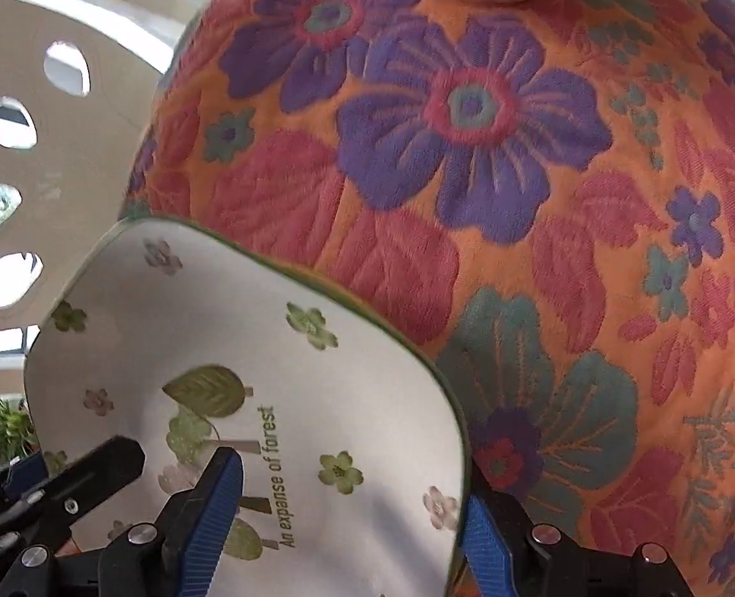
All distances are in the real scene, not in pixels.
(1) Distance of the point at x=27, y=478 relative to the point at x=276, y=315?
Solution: My estimate is 151 millimetres.
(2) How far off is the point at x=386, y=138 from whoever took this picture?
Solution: Looks like 153 millimetres.
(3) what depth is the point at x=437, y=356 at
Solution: About 146 millimetres from the camera.
